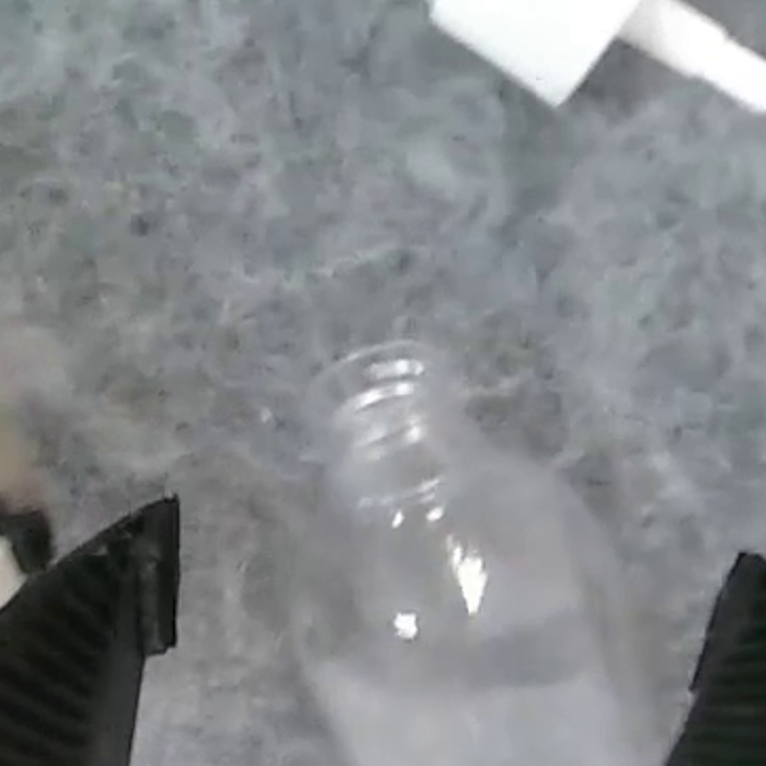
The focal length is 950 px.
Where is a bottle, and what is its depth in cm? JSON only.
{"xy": [465, 636], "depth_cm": 15.7}
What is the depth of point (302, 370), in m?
0.144
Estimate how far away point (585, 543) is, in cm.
14.3
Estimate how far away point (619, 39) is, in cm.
11.1
